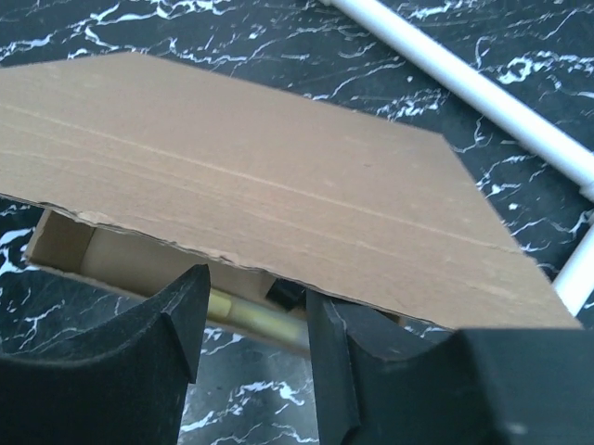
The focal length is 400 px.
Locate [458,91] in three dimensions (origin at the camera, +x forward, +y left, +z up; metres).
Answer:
(0.387, -0.151, 0.124)

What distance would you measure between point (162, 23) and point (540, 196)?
0.40 m

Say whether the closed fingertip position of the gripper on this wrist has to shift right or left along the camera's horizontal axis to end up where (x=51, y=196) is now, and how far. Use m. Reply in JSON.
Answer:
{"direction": "left", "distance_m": 0.059}

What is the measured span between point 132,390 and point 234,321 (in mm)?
255

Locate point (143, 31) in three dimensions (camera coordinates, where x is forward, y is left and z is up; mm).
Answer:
(399, 156, 193)

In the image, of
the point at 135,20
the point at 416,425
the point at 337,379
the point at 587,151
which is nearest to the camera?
the point at 416,425

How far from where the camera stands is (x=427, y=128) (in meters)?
0.38

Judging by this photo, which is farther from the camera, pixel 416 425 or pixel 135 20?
pixel 135 20

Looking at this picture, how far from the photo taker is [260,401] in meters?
0.30

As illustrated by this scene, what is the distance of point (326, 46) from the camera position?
40.9cm

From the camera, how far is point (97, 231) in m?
0.33

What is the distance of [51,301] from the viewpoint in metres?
0.31

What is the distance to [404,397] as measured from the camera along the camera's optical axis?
0.166 feet

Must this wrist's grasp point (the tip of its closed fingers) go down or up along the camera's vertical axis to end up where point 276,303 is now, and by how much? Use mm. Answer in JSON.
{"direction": "down", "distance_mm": 46}

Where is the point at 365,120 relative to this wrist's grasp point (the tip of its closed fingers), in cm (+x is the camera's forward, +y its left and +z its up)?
(17.2, -6.9, 10.0)

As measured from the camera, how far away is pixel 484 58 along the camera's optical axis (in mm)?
419

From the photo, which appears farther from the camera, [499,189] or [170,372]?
[499,189]

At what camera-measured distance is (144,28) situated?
400mm

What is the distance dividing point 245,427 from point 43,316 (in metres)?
0.18

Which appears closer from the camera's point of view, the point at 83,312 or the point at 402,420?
the point at 402,420

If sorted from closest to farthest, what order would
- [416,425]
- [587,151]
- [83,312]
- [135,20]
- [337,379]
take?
[416,425]
[337,379]
[83,312]
[587,151]
[135,20]

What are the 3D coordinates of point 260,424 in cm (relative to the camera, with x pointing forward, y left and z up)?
(29.9, 2.8, -15.2)

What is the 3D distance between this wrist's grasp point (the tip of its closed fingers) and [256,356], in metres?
0.19

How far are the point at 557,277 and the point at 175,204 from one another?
1.086ft

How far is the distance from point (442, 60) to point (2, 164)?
0.37 meters

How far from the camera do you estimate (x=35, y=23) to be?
39.3cm

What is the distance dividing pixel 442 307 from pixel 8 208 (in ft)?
1.19
